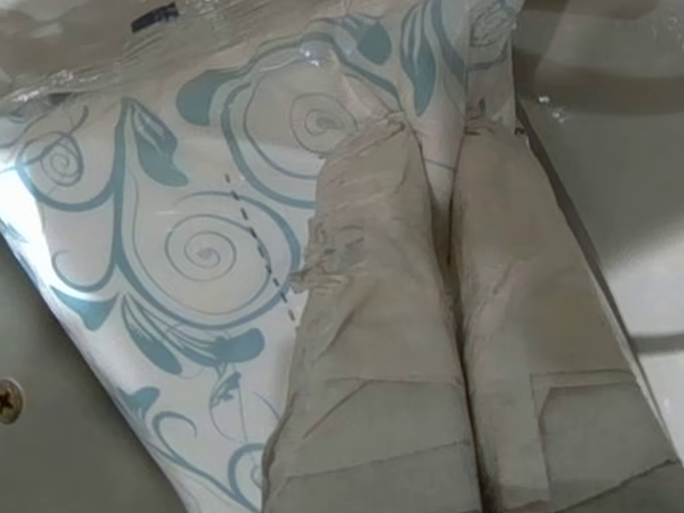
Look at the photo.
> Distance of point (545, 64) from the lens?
approximately 148 millimeters
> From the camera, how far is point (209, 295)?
approximately 146 millimeters
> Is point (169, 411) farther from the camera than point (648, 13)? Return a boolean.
true
